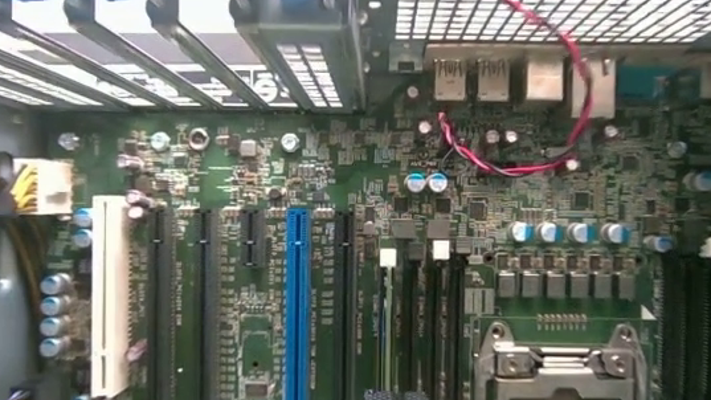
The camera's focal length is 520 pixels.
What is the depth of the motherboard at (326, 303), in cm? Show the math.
Physical size ≈ 27.7 cm
Edge pixels: (46, 315), (673, 290)
Size in the image = √((673 - 46)² + (315 - 290)²) = 627 px
Distance = focal length · physical size / size in the image = 520 · 27.7 / 627 = 23.0 cm
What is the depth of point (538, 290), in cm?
22.9
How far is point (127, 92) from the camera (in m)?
0.201
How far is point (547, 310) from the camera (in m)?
0.231
